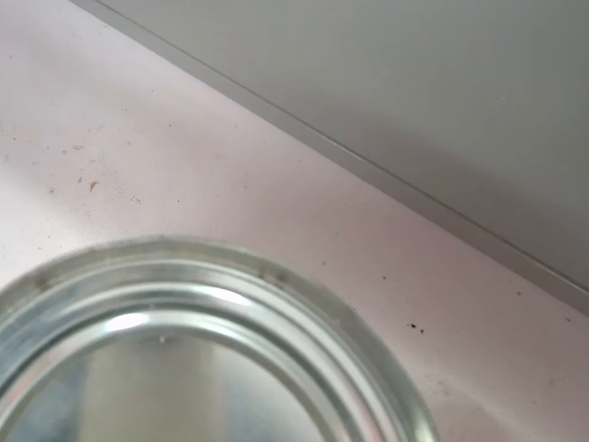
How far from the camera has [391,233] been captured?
0.927 ft

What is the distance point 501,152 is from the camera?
0.683ft

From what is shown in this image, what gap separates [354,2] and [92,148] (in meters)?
0.207

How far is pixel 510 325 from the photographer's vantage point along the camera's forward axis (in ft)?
0.893

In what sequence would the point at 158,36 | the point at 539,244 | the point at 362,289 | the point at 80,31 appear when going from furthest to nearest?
1. the point at 80,31
2. the point at 158,36
3. the point at 362,289
4. the point at 539,244

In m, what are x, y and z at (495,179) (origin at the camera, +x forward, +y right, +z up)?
(0.226, 0.087, 0.017)

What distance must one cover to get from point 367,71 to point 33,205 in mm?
244

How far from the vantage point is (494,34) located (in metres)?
0.164

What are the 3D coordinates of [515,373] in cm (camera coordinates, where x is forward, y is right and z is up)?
(26.5, 11.6, -8.1)

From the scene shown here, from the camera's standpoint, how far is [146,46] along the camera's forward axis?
0.309m

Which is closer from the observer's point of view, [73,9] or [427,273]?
[427,273]

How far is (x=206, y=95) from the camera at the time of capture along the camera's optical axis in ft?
0.993

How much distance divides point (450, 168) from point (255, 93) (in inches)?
4.94

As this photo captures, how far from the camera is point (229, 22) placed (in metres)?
0.234

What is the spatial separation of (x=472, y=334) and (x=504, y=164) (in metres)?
0.102

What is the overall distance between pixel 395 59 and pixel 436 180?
0.079 metres

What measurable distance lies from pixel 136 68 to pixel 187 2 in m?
0.092

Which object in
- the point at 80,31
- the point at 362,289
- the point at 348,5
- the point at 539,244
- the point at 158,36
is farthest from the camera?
the point at 80,31

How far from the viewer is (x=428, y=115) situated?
21.3 centimetres

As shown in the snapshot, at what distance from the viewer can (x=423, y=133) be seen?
224mm

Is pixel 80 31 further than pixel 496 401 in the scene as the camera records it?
Yes

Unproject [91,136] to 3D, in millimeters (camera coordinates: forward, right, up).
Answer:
(288, -158, 64)

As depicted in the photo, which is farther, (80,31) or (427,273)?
(80,31)
